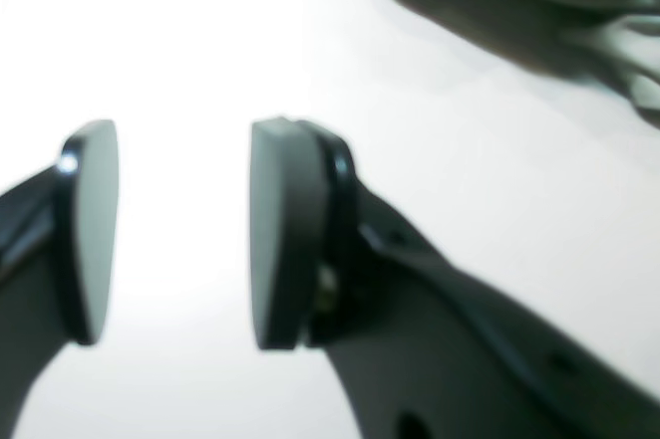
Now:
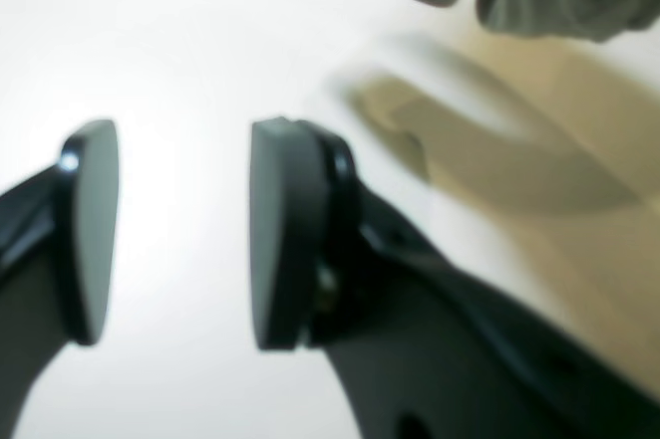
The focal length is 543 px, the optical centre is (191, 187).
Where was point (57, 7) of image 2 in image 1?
out of view
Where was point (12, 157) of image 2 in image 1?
[64, 89]
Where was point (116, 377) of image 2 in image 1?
[182, 281]
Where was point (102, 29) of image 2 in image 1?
out of view
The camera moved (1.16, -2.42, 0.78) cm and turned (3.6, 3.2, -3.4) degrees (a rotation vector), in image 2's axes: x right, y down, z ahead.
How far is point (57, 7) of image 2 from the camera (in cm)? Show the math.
Same point in image 1: out of view, so can't triangulate
Depth by eye ≈ 36.4 cm
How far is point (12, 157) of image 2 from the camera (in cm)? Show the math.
Same point in image 1: (64, 89)
Lens distortion: small
With the camera's turn undone = (64, 89) rotated by (-3.6, -3.2, 3.4) degrees = (38, 114)
Parallax in y = 114 - 157 = -43 px
Pixels from centre = 114 - 187 = -73 px
Depth = (focal length × move down - pixels from centre × move ahead) / parallax = (543 × (-2.42) - (-73) × 0.78) / (-43) = (-1314.06 - (-56.94)) / (-43) = -1257.12 / (-43) = 29.2 cm
